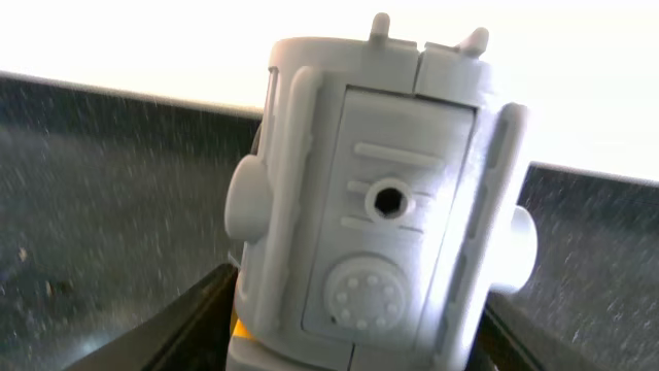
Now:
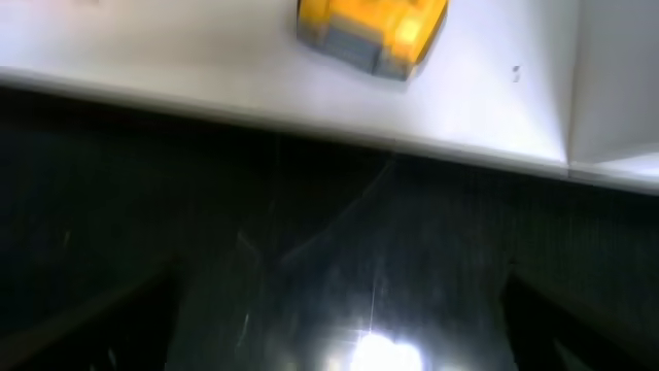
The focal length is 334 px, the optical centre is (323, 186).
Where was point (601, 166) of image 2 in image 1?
out of view
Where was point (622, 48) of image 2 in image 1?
out of view
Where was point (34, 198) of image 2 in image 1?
out of view
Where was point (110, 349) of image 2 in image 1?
on the gripper
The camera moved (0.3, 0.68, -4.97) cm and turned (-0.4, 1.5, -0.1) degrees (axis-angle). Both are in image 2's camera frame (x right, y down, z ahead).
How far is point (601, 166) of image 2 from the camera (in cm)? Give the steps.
In image 1: out of view, so can't triangulate
Depth by eye ≈ 16.5 cm
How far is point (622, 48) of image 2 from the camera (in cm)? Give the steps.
In image 1: out of view, so can't triangulate
Depth by eye ≈ 14.8 cm
